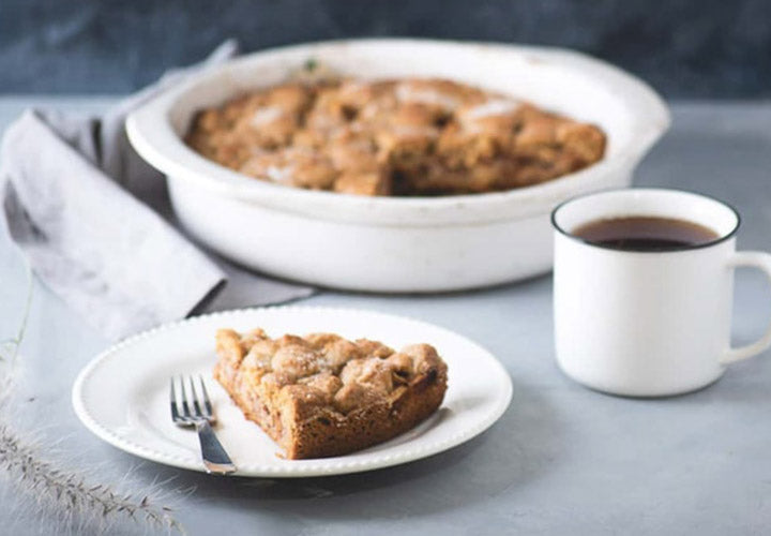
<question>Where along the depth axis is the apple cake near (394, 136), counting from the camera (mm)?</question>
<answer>1266 millimetres</answer>
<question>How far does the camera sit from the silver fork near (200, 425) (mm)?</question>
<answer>952 millimetres</answer>
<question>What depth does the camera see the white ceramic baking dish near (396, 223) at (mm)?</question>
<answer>1117 millimetres</answer>
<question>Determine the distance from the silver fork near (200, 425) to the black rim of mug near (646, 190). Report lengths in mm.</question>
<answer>255 millimetres</answer>
